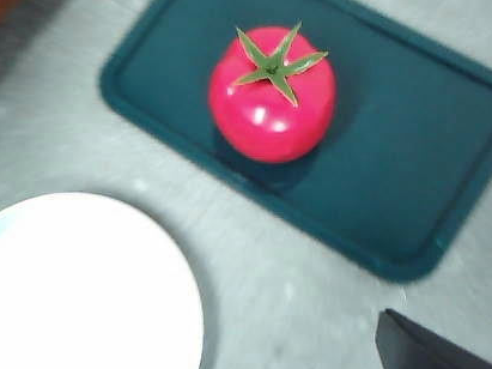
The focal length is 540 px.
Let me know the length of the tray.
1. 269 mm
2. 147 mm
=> 1
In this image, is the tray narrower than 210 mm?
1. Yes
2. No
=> 1
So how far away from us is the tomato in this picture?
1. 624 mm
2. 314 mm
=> 2
